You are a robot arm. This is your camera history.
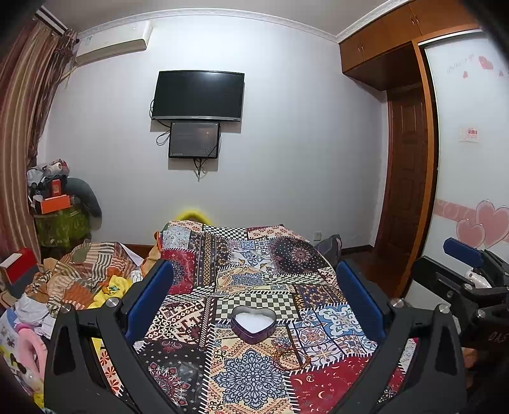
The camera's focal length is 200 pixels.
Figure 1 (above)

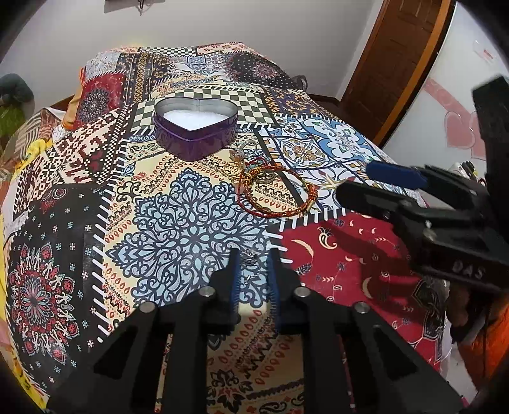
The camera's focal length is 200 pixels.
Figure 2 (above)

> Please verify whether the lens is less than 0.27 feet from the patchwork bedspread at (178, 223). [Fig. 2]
no
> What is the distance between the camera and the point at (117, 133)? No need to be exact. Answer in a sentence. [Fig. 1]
The distance from the camera to the point at (117, 133) comes out to 4 feet.
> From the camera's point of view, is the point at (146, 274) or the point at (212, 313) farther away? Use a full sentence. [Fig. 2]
Between the point at (212, 313) and the point at (146, 274), the one lying at greater depth is the point at (146, 274).
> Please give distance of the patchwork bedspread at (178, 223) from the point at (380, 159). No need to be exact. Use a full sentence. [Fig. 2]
A straight line from the patchwork bedspread at (178, 223) to the point at (380, 159) would be 1 foot long.
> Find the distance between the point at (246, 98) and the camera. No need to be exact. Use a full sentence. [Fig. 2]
The camera sees the point at (246, 98) at a depth of 1 foot.
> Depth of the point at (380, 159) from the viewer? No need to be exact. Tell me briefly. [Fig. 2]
The point at (380, 159) is at a depth of 1 foot.
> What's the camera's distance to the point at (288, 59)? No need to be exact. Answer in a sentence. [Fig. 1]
The distance from the camera to the point at (288, 59) comes out to 5 feet.
